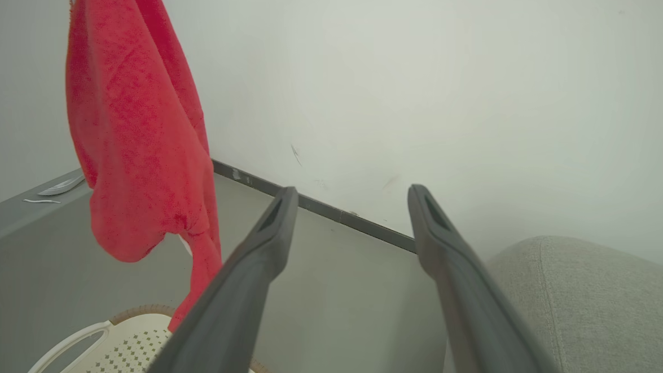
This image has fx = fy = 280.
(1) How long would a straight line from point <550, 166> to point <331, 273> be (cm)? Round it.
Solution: 50
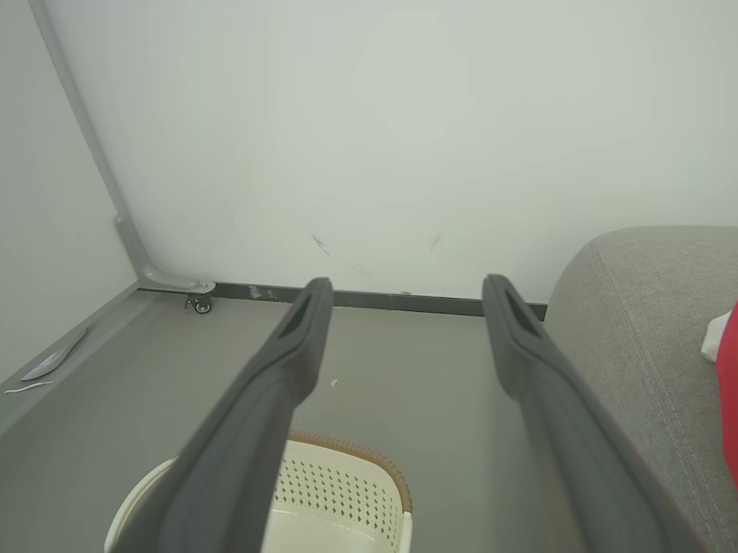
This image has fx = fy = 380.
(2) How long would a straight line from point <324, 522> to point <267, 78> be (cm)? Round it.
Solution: 71
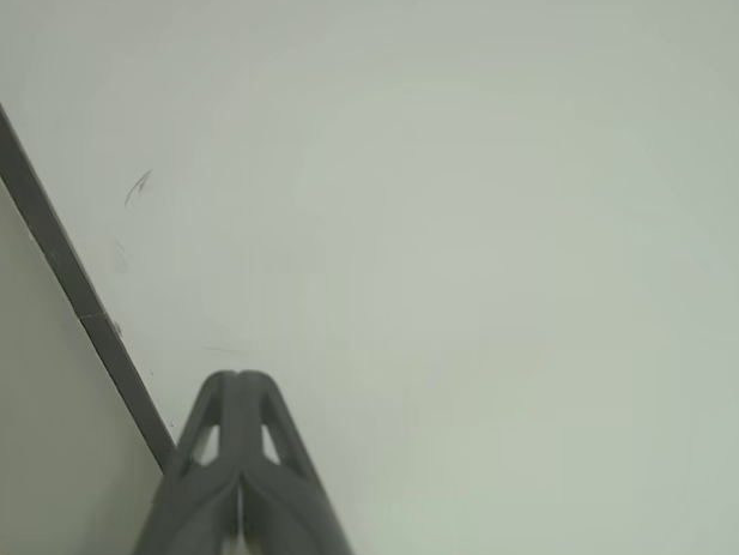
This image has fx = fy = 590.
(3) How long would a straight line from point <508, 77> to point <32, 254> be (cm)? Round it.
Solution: 60
